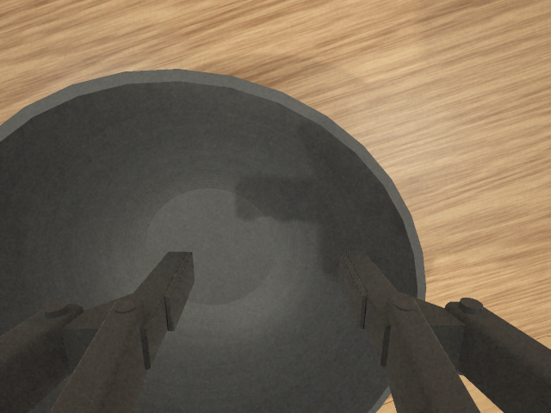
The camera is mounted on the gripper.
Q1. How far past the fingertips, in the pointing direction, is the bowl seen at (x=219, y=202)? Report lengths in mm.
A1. The remaining forward travel before the fingers are even with the bowl seen at (x=219, y=202) is 56 mm.

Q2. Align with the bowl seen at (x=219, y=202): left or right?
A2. To reach the bowl seen at (x=219, y=202), the hand has to go left.

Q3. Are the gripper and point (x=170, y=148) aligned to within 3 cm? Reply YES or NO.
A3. NO

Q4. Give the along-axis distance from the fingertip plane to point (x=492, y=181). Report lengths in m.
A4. Depth-wise, along the approach, point (x=492, y=181) lies in front of the fingers by 0.07 m.

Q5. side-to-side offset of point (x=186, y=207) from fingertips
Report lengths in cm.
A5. In the left-right direction, point (x=186, y=207) is displaced from the claw by 4 cm left.

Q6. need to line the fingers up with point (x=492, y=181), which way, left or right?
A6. Aligning the TCP with point (x=492, y=181) requires a shift to the right.

